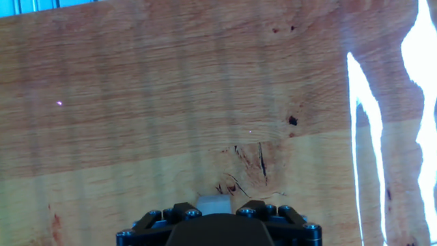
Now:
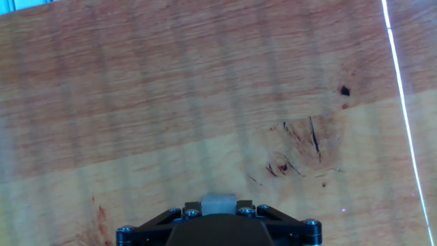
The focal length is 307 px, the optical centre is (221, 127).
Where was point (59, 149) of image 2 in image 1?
[18, 158]
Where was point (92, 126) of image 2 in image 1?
[52, 137]
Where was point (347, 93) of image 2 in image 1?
[295, 123]
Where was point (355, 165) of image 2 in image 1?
[297, 191]
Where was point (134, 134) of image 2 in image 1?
[91, 148]
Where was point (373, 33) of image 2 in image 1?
[323, 69]
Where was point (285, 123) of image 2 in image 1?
[236, 146]
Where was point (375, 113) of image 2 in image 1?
[319, 143]
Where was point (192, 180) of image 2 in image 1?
[145, 195]
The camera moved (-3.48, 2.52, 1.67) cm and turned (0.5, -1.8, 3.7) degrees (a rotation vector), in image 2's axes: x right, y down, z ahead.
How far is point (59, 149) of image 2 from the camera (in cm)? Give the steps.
Match in image 1: (18, 158)
Lens distortion: small
Corrected for the turn = (18, 158) rotated by (-0.5, 1.8, -3.7) degrees = (34, 173)
Disparity in x = 34 - 59 = -25 px
Pixels from centre = 34 - 221 = -187 px
Depth = (focal length * move right - pixels from centre * move ahead) / disparity = (307 * (-3.48) - (-187) * 1.67) / (-25) = (-1068.36 - (-312.29)) / (-25) = -756.07 / (-25) = 30.2 cm
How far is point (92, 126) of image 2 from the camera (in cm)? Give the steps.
Match in image 1: (52, 137)
Lens distortion: small
Corrected for the turn = (52, 137) rotated by (-0.5, 1.8, -3.7) degrees = (65, 150)
Disparity in x = 65 - 92 = -27 px
Pixels from centre = 65 - 221 = -156 px
Depth = (focal length * move right - pixels from centre * move ahead) / disparity = (307 * (-3.48) - (-156) * 1.67) / (-27) = (-1068.36 - (-260.52)) / (-27) = -807.84 / (-27) = 29.9 cm
